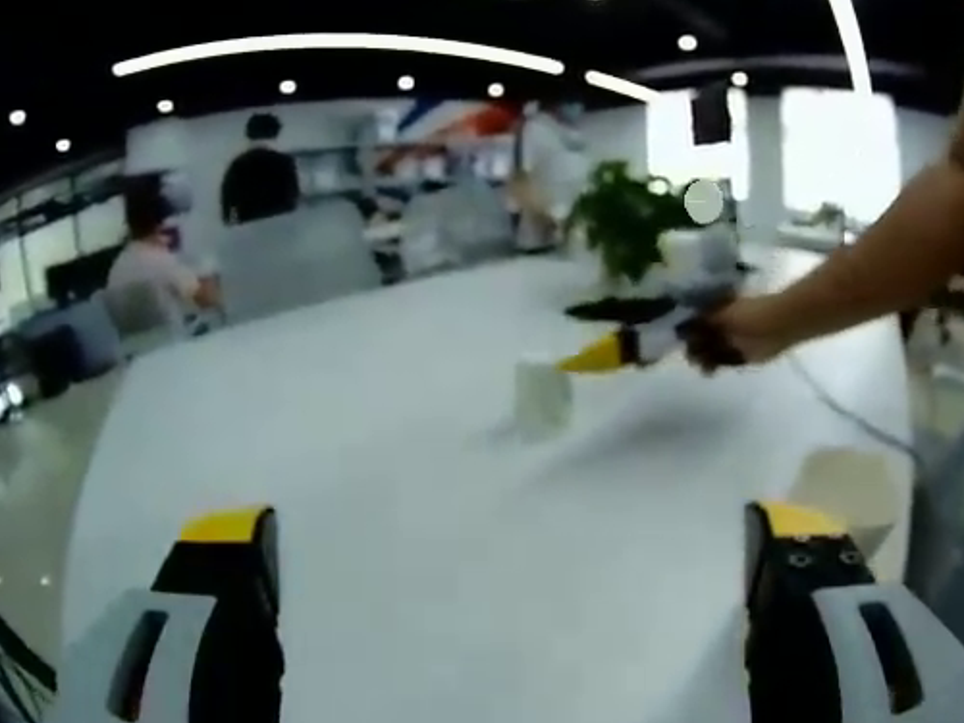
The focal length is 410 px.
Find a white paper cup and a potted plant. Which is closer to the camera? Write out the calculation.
White paper cup: pixel (542, 386), depth ≈ 39.8 cm
Potted plant: pixel (623, 216), depth ≈ 76.1 cm
Depths: 39.8 < 76.1
Closer to the camera: white paper cup
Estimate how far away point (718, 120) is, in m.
1.709
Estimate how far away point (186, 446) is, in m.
0.397
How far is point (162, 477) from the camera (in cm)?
33.3
